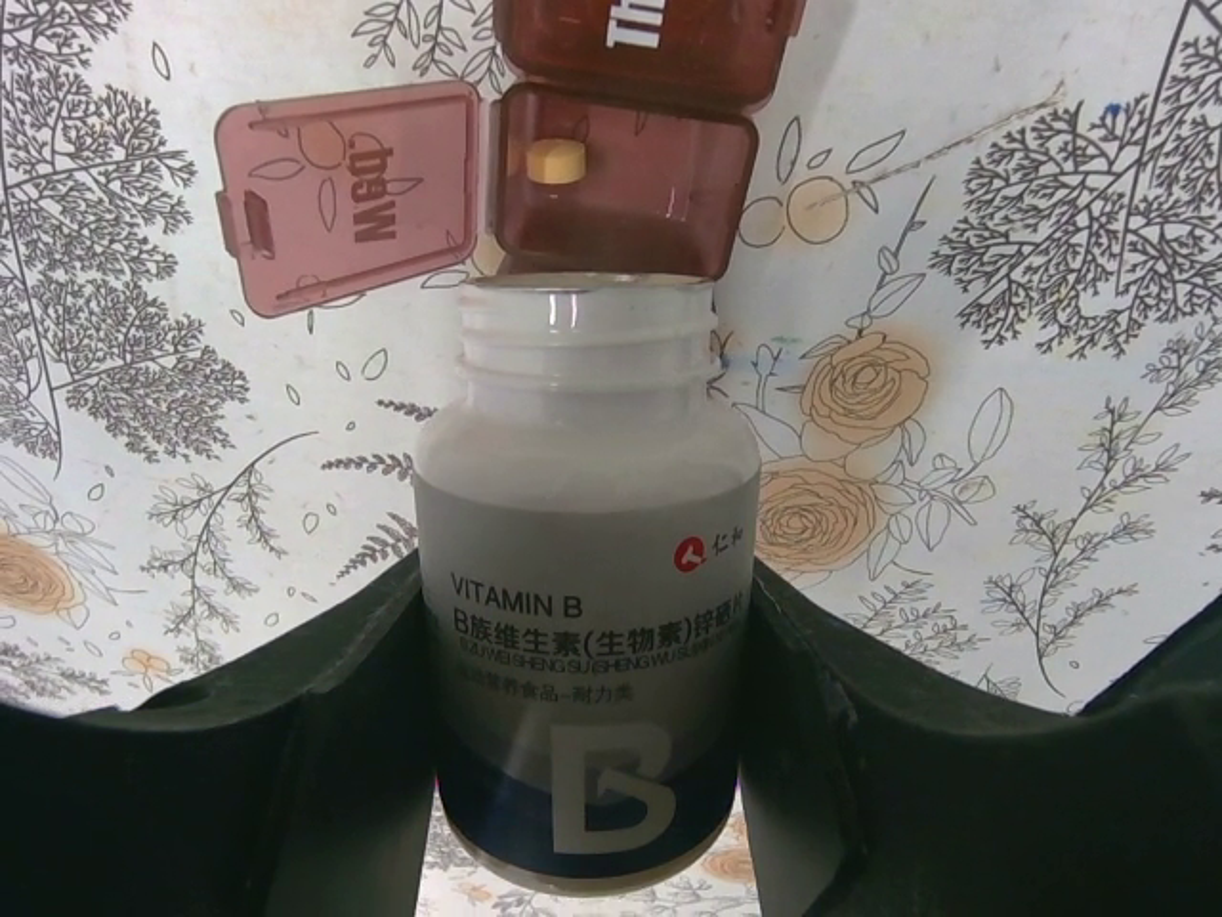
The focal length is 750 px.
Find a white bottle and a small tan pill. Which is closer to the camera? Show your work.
White bottle: at (587, 488), depth ≈ 8.9 cm
Small tan pill: at (554, 161), depth ≈ 11.6 cm
Comparison: 8.9 < 11.6
Closer: white bottle
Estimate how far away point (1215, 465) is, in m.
0.165
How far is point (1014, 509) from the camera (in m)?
0.179
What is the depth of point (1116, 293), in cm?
14.1
